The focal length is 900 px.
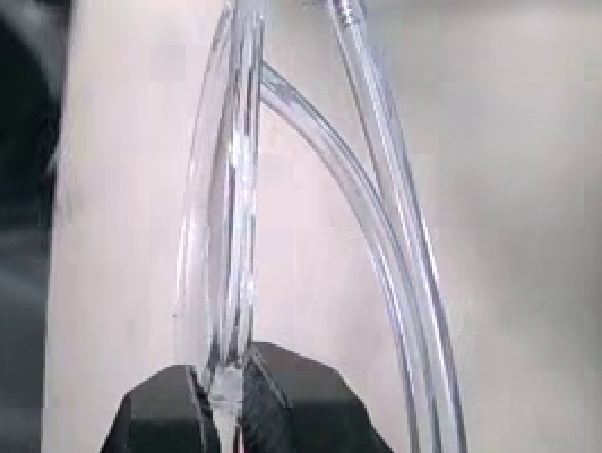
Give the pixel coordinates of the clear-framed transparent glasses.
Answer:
[245, 200]

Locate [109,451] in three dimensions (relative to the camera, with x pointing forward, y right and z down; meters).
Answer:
(0.073, -0.016, 0.019)

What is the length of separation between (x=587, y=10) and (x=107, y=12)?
0.099 m

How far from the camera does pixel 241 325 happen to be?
0.106m

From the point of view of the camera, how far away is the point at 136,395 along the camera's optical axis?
83 millimetres

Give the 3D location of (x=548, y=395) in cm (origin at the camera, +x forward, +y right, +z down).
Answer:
(14.8, 3.9, 2.7)

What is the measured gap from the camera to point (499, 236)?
0.528ft

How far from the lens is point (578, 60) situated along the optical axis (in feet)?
0.561

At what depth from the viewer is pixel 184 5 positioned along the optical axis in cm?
20.0

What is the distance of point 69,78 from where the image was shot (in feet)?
0.662

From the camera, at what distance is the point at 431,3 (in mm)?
182

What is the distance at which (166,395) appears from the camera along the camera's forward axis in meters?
0.083
